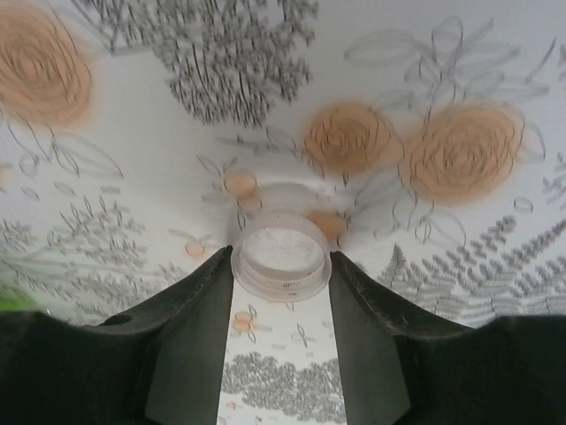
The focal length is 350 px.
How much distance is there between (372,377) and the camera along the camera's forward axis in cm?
7.4

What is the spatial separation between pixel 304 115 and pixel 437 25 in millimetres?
46

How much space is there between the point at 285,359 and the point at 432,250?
0.371 feet

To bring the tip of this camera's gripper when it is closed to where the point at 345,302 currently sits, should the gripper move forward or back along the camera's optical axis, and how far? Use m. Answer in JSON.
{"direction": "back", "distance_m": 0.044}

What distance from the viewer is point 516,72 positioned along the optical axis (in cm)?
10.4

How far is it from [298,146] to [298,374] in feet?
0.517

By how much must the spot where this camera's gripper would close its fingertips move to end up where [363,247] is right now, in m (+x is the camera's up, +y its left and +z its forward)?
(0.003, -0.036, 0.001)

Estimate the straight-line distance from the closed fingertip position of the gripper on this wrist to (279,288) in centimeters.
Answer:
2.0

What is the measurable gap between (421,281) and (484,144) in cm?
7.0

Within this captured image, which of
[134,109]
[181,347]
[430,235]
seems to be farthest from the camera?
[430,235]

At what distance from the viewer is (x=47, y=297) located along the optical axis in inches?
7.16

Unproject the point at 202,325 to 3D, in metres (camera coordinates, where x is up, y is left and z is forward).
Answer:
(-0.030, 0.022, 0.091)

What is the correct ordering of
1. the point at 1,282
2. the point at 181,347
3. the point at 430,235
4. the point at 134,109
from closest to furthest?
the point at 181,347, the point at 134,109, the point at 430,235, the point at 1,282

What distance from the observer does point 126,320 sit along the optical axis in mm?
72

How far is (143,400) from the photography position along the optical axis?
0.061 meters

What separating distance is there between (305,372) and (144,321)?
0.561 ft

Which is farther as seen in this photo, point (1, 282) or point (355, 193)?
point (1, 282)

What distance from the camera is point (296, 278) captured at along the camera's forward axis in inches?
6.16

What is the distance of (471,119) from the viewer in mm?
114

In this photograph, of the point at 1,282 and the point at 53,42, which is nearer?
the point at 53,42

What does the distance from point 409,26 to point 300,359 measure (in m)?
0.180

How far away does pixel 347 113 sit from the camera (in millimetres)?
115

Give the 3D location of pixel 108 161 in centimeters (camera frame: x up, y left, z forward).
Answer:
(1.9, 6.6, 13.0)

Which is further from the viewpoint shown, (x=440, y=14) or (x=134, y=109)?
(x=134, y=109)

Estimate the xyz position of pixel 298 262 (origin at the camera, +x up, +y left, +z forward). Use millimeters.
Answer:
(-22, -6, 151)

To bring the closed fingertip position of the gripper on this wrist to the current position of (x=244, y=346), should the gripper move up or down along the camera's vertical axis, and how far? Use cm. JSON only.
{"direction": "down", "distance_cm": 6.0}

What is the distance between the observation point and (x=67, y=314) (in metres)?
0.190
